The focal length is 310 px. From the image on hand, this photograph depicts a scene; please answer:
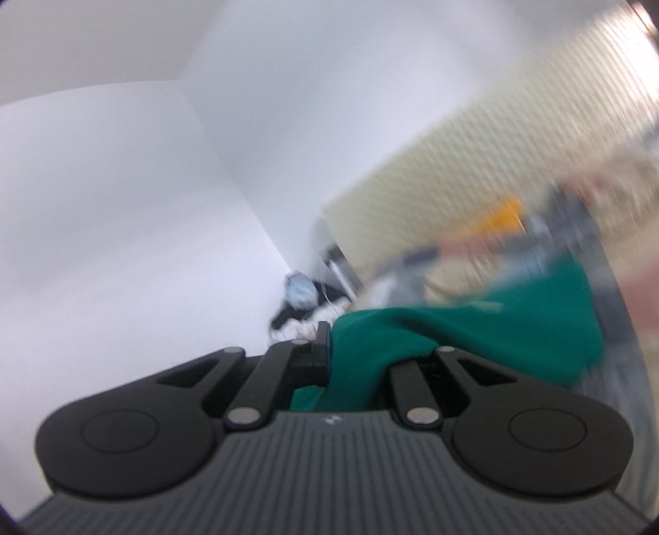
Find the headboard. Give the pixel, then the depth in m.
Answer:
(494, 157), 1.011 m

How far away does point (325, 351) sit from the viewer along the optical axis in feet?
0.315

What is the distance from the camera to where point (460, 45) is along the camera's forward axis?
930 millimetres

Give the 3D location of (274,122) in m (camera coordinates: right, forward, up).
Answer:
(-0.322, 1.490, 0.711)

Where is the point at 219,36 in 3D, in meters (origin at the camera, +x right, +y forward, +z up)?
(-0.702, 1.394, 1.329)

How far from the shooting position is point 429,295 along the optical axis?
0.968 meters

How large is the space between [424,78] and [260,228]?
1257mm

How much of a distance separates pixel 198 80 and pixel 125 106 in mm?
516

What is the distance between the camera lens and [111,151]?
1224 millimetres

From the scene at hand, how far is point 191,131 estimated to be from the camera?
5.438 feet

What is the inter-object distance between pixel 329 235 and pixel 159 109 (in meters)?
1.330

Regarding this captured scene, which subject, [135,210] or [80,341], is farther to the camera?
[135,210]

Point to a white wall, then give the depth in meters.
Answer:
(124, 206), 1.222 meters

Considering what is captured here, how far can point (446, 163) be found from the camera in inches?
43.95

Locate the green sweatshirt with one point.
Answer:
[494,329]

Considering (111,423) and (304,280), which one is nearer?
(111,423)

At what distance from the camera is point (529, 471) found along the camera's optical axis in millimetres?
35

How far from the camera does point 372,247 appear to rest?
1.458 metres

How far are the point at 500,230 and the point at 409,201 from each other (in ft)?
1.381

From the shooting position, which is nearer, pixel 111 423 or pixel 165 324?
pixel 111 423
